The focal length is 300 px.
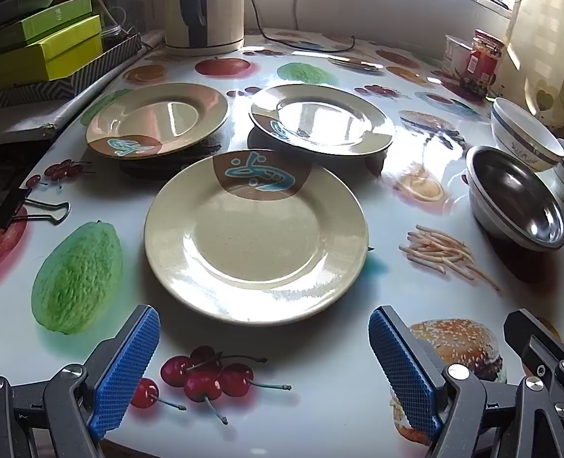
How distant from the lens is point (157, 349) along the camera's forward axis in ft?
0.481

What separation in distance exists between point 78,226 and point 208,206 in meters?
0.105

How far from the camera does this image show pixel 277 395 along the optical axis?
0.138m

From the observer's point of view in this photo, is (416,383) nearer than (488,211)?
Yes

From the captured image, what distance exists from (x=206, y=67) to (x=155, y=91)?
12.3cm

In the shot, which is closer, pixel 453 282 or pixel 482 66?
pixel 453 282

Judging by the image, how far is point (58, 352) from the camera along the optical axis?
0.133m

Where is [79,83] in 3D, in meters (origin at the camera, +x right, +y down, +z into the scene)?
(-0.296, -0.217, 0.334)

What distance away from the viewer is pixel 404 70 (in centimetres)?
48.1

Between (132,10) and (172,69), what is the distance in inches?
12.25

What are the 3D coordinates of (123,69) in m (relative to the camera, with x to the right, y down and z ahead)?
(-0.283, -0.292, 0.437)

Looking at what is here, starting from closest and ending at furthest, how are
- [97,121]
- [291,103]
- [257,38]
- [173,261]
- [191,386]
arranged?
[191,386]
[173,261]
[97,121]
[291,103]
[257,38]

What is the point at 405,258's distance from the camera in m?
0.202

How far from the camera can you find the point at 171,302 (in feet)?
0.544

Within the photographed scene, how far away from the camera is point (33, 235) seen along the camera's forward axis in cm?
18.2

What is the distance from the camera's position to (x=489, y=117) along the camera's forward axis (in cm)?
41.0

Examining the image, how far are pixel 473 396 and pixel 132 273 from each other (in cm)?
18.8

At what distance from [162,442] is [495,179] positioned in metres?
0.350

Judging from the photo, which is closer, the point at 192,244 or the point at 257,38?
the point at 192,244

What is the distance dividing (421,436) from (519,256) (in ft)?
0.616

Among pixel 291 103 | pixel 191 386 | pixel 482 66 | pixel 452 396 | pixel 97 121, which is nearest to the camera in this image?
pixel 452 396

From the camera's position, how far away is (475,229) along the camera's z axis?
0.748ft

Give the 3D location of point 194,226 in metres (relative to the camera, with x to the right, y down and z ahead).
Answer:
(-0.059, -0.002, 0.199)
